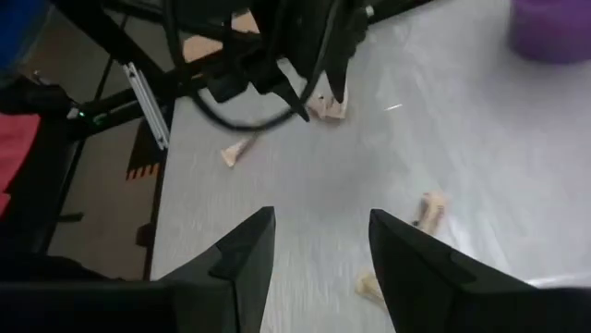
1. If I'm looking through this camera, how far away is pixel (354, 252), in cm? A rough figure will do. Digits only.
33
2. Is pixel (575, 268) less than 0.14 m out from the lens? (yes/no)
no
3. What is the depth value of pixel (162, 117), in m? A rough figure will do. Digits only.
0.54
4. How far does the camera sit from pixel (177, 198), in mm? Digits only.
463
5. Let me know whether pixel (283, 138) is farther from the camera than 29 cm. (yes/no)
yes
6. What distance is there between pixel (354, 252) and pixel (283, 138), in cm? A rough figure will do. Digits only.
19
